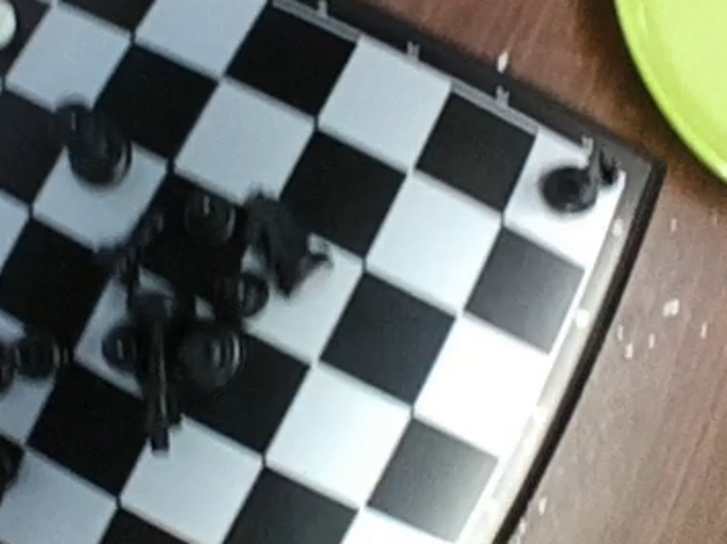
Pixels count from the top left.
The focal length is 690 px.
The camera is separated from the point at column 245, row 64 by 0.203m.
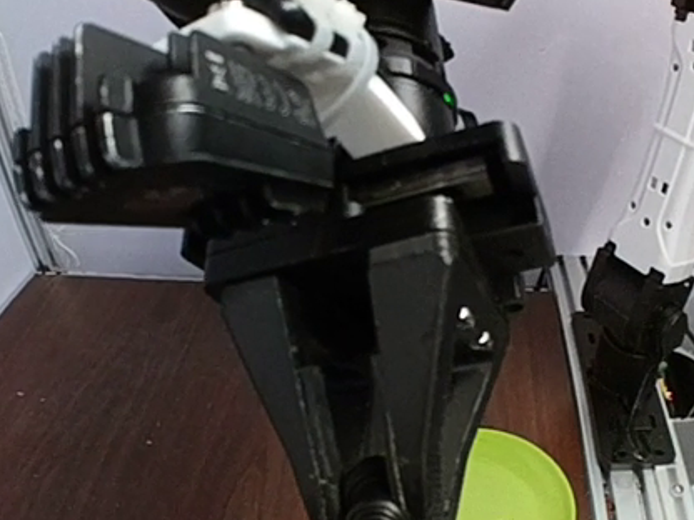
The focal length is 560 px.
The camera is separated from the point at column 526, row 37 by 0.525m.
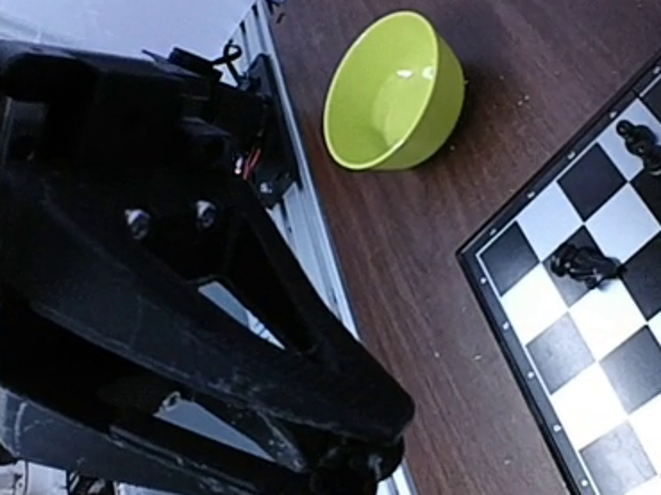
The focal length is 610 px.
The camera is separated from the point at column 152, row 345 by 0.102m.
